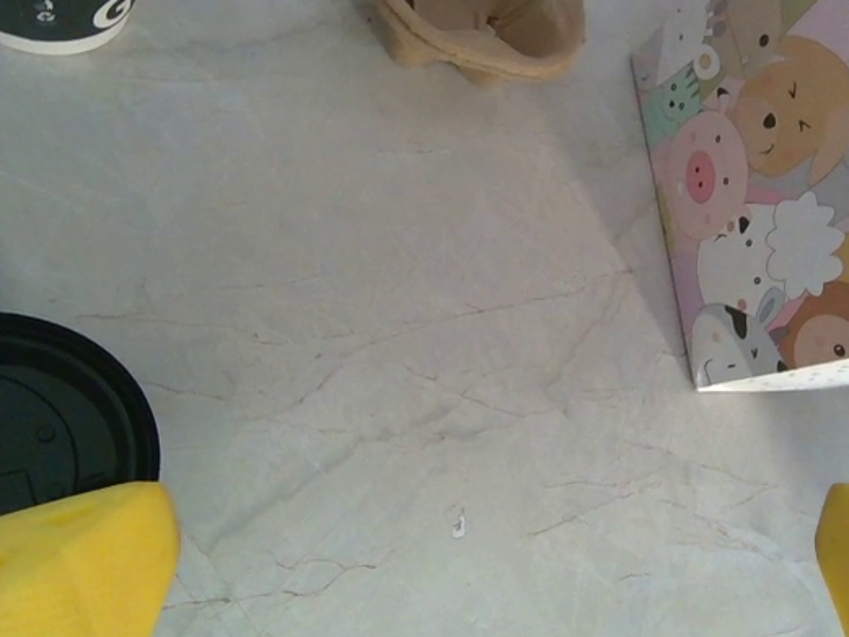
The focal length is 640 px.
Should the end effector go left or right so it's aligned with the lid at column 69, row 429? Left
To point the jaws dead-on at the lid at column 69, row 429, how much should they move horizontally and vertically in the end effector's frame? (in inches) Left: 5.1 inches and down: 2.1 inches
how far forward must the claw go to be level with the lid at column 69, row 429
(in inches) About 3.3 inches
